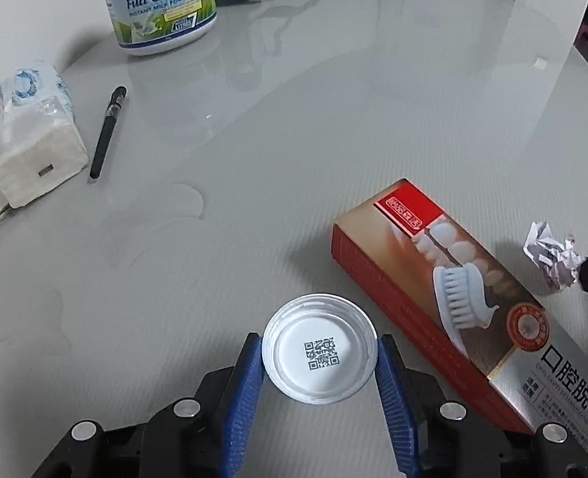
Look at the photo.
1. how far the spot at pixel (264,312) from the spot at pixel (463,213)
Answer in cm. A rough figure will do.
15
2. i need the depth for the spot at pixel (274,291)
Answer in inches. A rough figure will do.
8
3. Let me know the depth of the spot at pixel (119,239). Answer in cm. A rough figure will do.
22
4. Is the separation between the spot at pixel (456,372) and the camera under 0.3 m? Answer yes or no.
yes
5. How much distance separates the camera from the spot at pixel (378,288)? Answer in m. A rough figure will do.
0.17
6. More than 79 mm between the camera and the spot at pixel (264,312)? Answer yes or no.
yes
